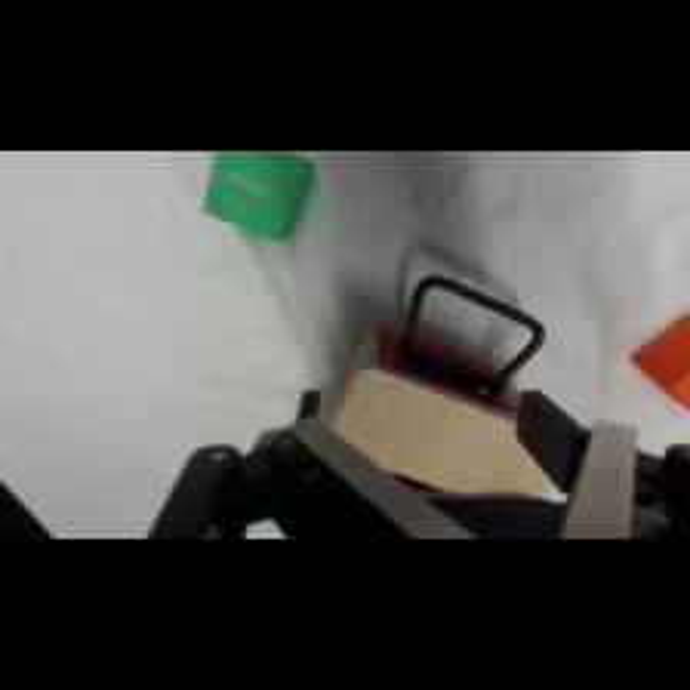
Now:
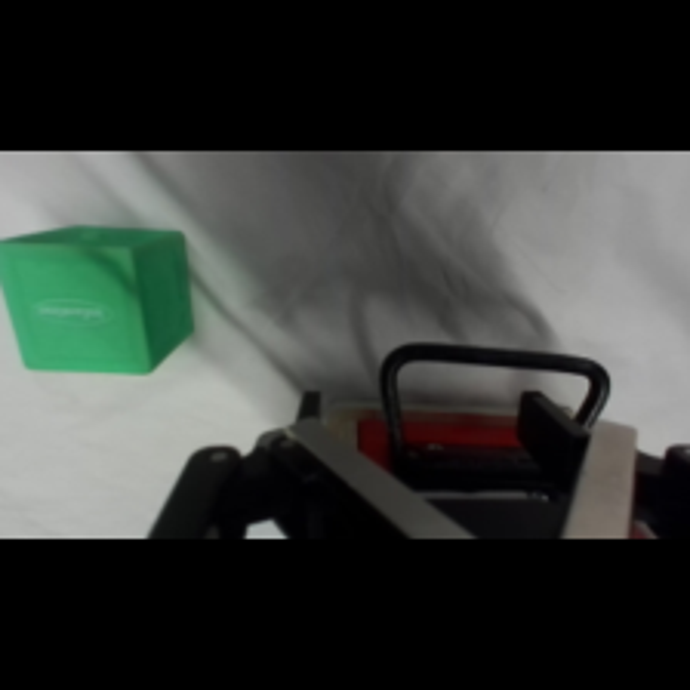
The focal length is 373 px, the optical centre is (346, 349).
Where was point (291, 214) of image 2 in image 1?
[387, 176]
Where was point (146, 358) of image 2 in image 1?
[279, 231]
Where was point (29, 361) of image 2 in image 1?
[206, 209]
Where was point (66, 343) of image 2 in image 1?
[236, 204]
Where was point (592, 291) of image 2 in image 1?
[550, 289]
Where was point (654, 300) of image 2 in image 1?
[584, 308]
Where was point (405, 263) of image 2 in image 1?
[445, 232]
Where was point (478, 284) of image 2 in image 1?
[485, 262]
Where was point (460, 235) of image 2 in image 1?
[484, 226]
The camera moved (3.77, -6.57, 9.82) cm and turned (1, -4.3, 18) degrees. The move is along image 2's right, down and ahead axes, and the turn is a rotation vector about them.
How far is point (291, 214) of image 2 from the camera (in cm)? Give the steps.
Match in image 1: (387, 176)
Lens distortion: small
With the camera's turn undone = (387, 176) rotated by (-1, 4.3, -18) degrees = (360, 174)
Shift in x = 360 − 291 = 69 px
Pixels from centre = 360 − 346 = 14 px
Depth = (focal length × move right − pixels from centre × move ahead) ÷ shift = (373 × 3.77 − 14 × 9.82) ÷ 69 = (1406.21 − 137.48) ÷ 69 = 1268.73 ÷ 69 = 18.4 cm
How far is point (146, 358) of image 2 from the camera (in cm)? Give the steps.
Match in image 1: (279, 231)
Lens distortion: small
With the camera's turn undone = (279, 231) rotated by (-1, 4.3, -18) degrees = (276, 261)
Shift in x = 276 − 146 = 130 px
Pixels from centre = 276 − 346 = -70 px
Depth = (focal length × move right − pixels from centre × move ahead) ÷ shift = (373 × 3.77 − (-70) × 9.82) ÷ 130 = (1406.21 − (-687.4)) ÷ 130 = 2093.61 ÷ 130 = 16.1 cm
